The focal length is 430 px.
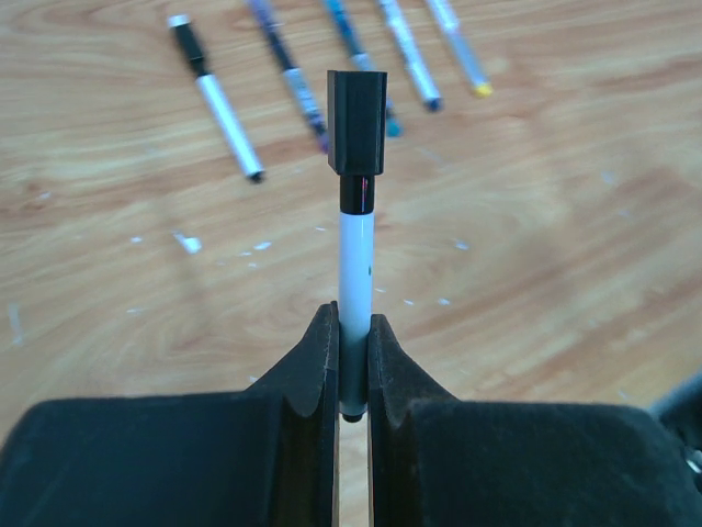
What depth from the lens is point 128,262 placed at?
0.236 m

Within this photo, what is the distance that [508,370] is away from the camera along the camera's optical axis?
0.298 m

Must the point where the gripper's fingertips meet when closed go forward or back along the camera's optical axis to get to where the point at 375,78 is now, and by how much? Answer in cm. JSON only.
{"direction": "back", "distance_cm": 5.8}

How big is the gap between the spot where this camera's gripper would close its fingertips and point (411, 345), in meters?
0.139

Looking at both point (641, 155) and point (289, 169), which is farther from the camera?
point (641, 155)

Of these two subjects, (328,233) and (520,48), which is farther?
(520,48)

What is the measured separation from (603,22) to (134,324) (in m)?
0.458

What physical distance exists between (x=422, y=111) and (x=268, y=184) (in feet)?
0.420

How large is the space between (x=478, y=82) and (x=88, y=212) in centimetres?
27.8

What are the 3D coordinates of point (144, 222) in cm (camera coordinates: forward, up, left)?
(24.2, 2.6, 12.1)

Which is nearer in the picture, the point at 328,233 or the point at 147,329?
the point at 147,329

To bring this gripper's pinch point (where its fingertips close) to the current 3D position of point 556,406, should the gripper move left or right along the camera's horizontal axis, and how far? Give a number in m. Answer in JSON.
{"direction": "right", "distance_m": 0.017}

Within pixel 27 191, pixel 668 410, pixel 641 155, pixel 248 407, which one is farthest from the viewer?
pixel 641 155

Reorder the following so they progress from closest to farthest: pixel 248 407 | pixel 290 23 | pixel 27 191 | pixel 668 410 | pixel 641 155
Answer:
1. pixel 248 407
2. pixel 27 191
3. pixel 290 23
4. pixel 668 410
5. pixel 641 155

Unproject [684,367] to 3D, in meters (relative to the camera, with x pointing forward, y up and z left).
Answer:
(0.350, -0.082, -0.271)

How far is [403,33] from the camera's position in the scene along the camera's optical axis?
1.003ft

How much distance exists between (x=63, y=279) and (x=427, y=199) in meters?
0.225

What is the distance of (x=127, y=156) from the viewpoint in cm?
24.5

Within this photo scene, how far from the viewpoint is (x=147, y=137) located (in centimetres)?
25.0

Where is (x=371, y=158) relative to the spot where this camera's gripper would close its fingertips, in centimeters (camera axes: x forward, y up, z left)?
(-5.1, 4.3, -0.4)

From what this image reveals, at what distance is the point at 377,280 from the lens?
279 millimetres

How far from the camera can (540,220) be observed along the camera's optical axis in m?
0.328

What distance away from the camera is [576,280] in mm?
330

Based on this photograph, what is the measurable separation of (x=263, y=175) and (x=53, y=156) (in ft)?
0.375

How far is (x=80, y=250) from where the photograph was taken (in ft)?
0.754

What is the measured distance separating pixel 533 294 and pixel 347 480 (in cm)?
26.4

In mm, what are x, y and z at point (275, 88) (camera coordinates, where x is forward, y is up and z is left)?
(279, 117, 54)
